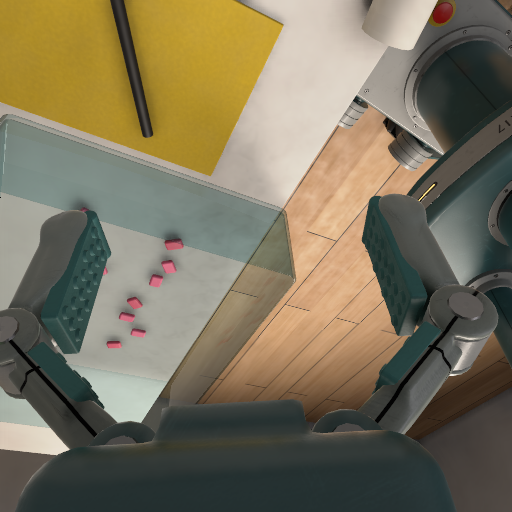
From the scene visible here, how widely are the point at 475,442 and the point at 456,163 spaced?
2946mm

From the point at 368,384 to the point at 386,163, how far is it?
1.604 m

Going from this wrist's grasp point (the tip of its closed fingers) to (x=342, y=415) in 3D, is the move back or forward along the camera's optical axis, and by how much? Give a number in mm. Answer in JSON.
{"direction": "back", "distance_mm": 47}

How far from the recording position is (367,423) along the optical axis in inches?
2.82

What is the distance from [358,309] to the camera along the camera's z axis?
2122mm

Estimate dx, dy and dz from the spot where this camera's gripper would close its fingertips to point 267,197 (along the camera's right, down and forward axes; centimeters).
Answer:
(2.3, -7.8, 53.8)

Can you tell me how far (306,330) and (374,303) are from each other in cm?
36.8

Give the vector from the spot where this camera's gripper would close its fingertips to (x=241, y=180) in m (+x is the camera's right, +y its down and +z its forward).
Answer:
(-0.015, -0.099, 0.513)

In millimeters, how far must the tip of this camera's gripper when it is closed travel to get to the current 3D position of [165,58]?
450

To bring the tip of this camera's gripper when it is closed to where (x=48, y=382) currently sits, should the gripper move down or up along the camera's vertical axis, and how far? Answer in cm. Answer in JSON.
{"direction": "down", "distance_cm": 3.2}

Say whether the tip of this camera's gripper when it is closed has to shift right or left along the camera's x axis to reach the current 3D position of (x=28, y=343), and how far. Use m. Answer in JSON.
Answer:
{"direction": "left", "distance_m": 0.038}

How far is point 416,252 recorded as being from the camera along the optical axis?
0.098m

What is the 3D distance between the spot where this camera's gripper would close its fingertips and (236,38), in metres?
0.438

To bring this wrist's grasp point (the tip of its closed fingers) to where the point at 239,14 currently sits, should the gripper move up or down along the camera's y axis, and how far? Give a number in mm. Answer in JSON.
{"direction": "up", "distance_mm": 250}

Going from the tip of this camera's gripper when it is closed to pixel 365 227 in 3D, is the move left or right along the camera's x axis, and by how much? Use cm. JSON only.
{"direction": "right", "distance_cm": 3.5}

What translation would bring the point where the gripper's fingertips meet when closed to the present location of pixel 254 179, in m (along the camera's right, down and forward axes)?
(0.004, -0.101, 0.513)

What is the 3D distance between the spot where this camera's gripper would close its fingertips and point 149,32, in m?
0.445

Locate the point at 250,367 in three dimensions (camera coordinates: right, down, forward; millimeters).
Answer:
(-31, 623, 2460)

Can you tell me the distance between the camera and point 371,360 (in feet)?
8.102

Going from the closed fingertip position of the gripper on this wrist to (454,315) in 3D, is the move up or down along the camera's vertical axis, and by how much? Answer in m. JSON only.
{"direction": "down", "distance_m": 0.021}
